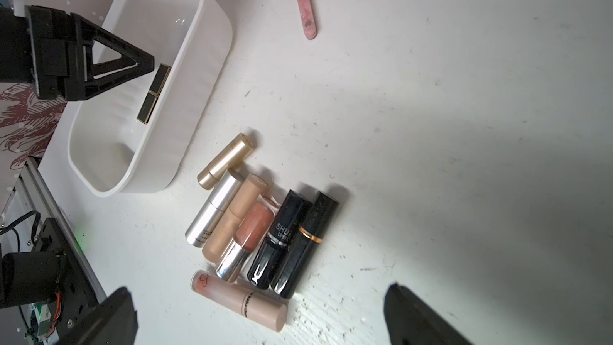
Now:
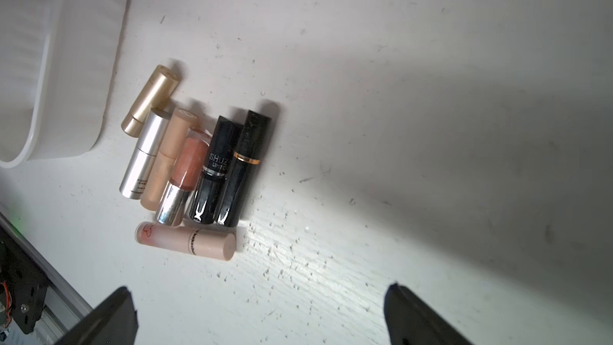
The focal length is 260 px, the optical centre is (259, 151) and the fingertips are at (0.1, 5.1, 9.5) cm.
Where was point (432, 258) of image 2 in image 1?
out of view
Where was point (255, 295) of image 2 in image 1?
out of view
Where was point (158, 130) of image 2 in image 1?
[230, 189]
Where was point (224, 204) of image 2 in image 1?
[283, 274]
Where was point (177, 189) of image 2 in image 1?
[239, 248]
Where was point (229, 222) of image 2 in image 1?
[285, 294]
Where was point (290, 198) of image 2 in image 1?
[349, 284]
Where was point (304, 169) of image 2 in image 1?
[366, 258]
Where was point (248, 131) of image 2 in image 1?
[316, 210]
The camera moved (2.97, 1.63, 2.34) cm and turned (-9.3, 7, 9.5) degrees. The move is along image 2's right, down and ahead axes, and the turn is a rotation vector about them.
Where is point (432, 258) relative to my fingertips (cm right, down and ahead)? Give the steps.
In image 1: out of view, so can't triangulate
Depth ≈ 14.6 cm
Right of the camera ≈ 9.7 cm
Down from the camera ≈ 5.6 cm
From the fingertips = (right, down, depth) − fingertips = (9.7, 5.6, 14.6) − (0.1, 5.1, 9.5) = (9.6, 0.5, 5.1) cm
Between the fingers? no
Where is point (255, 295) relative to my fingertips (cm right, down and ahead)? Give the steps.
In image 1: out of view, so can't triangulate
Depth ≈ 19.2 cm
Right of the camera ≈ -0.3 cm
Down from the camera ≈ 10.0 cm
From the fingertips = (right, down, depth) − fingertips = (-0.3, 10.0, 19.2) − (0.1, 5.1, 9.5) = (-0.4, 4.9, 9.7) cm
Between the fingers? no
